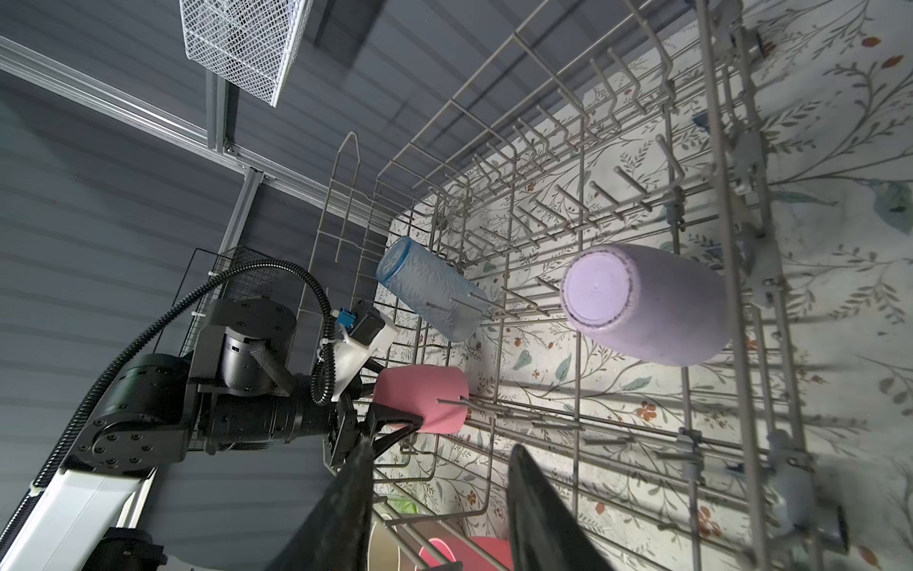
distance, fingertips to the blue cup: 30.3 centimetres
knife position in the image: No knife visible
the lavender cup at (646, 306) horizontal offset from tool tip: Right 11.0 centimetres
